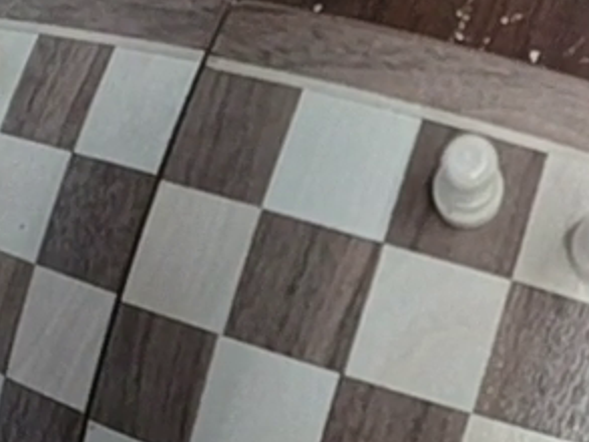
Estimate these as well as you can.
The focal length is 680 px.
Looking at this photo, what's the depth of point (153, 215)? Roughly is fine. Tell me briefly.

Looks like 166 mm.

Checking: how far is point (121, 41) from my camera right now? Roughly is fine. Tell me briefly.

Roughly 180 mm.

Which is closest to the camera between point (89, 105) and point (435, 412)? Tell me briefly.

It looks like point (435, 412) is nearer.

